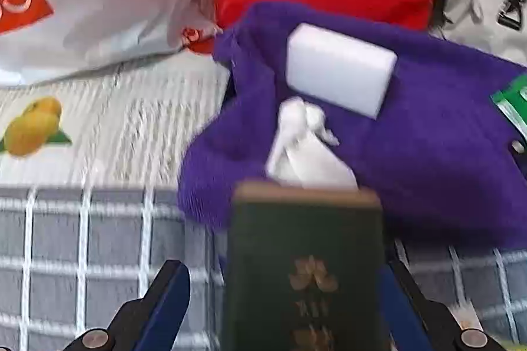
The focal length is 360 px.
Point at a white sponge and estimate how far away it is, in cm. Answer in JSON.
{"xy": [341, 72], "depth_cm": 26.9}
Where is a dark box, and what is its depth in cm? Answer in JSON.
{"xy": [302, 313], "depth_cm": 14.9}
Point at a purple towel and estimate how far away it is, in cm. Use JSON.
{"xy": [438, 142], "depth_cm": 29.1}
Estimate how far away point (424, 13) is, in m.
0.338
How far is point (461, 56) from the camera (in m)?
0.335
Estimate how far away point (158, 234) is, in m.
0.212
